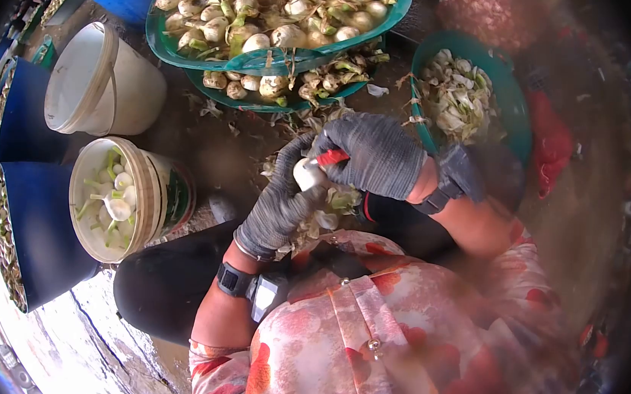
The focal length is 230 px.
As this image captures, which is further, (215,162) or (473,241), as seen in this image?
(215,162)

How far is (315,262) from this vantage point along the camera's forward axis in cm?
34.5

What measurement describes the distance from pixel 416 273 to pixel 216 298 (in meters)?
0.24

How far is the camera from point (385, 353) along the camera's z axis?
15.7 centimetres

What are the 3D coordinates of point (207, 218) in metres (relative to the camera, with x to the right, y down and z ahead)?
(-0.334, 0.066, 0.670)

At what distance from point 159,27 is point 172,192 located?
0.39m

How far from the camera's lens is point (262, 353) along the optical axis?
195mm

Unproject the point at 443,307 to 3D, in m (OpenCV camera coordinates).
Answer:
(0.127, 0.109, 0.187)

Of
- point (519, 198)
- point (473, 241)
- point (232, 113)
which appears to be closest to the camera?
point (473, 241)

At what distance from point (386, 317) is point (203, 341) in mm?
236

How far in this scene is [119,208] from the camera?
0.37 m

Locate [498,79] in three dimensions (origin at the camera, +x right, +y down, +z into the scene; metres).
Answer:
(0.686, -0.439, 0.586)

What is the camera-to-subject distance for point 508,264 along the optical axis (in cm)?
21.4

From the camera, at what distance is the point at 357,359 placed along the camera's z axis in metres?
0.16

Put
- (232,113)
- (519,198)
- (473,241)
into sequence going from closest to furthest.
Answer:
1. (473,241)
2. (519,198)
3. (232,113)

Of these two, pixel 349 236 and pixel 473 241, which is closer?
pixel 473 241

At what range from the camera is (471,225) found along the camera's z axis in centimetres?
24.2

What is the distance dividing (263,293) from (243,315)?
48mm

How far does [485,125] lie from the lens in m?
0.54

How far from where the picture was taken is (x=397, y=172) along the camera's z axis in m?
0.23

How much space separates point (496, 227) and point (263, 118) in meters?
0.64

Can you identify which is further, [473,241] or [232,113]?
[232,113]

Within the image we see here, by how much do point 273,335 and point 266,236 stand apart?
4.34 inches
